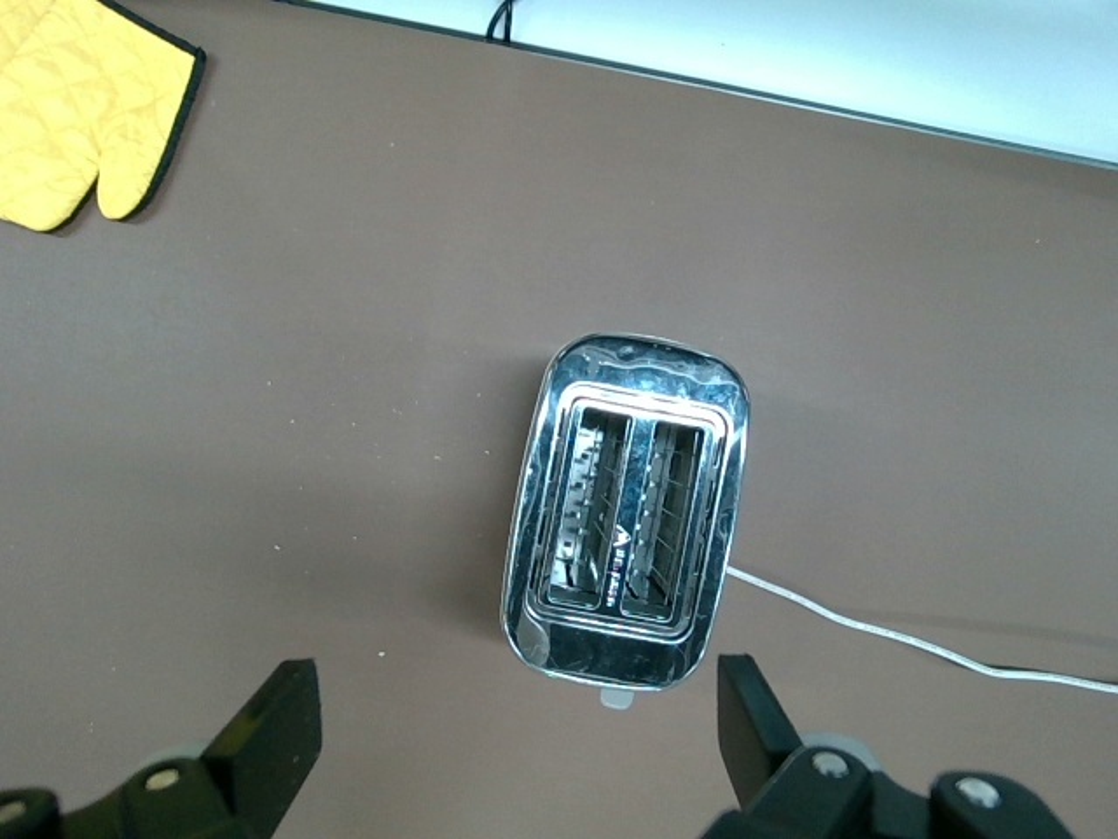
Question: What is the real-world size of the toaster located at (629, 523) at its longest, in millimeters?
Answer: approx. 247 millimeters

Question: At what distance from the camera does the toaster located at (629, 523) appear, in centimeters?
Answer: approx. 47.5 centimeters

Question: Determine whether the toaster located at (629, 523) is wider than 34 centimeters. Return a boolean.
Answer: false

